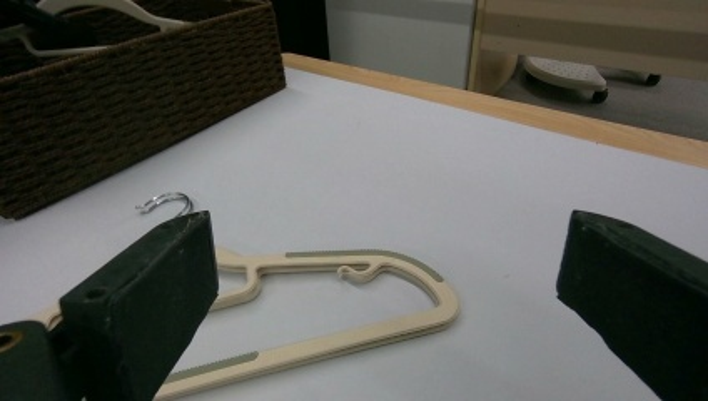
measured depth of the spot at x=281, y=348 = 9.1 inches
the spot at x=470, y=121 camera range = 17.3 inches
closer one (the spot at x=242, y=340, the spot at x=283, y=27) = The spot at x=242, y=340
